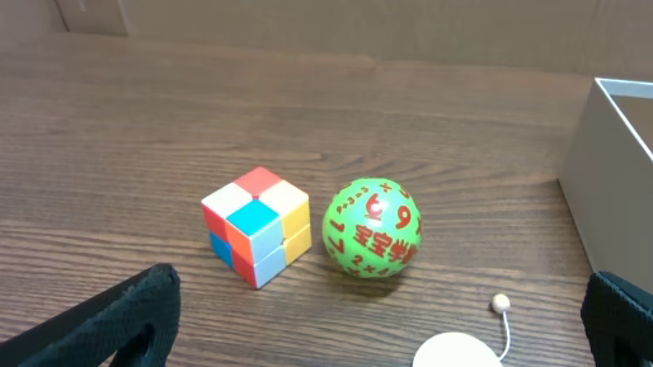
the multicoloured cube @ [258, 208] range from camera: 26 centimetres
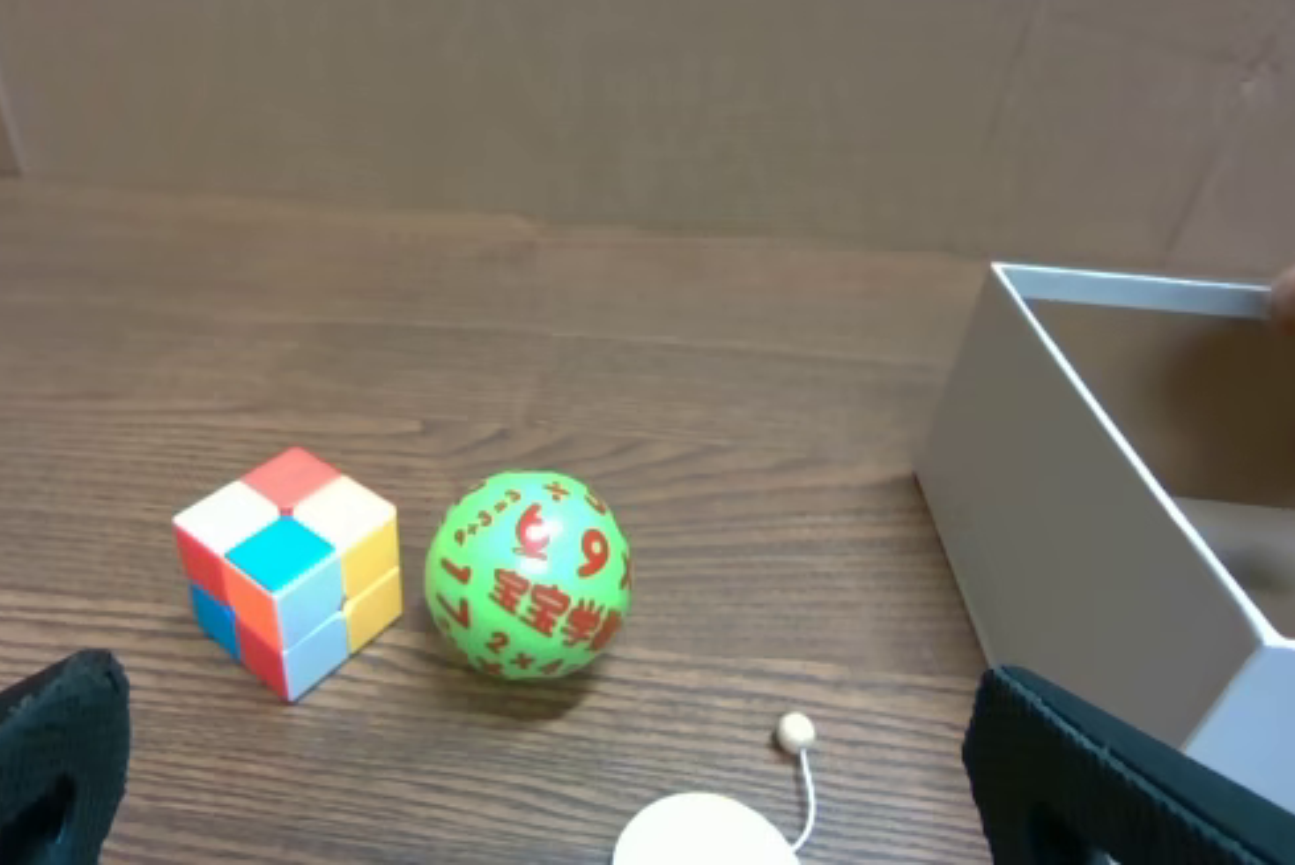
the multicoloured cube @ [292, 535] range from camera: 26 centimetres
